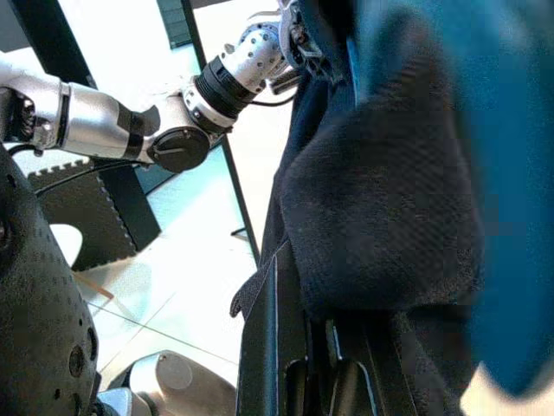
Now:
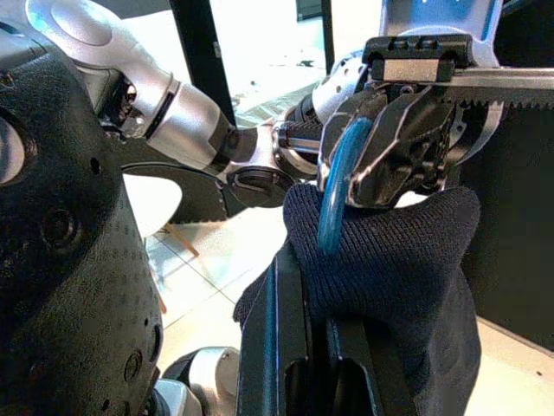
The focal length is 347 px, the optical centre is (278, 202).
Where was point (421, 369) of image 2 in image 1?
on the gripper
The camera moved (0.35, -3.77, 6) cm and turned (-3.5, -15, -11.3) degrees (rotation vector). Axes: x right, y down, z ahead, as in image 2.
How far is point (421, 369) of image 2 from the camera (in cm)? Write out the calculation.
In image 1: it moves with the camera, so can't triangulate
Depth ≈ 8.7 cm
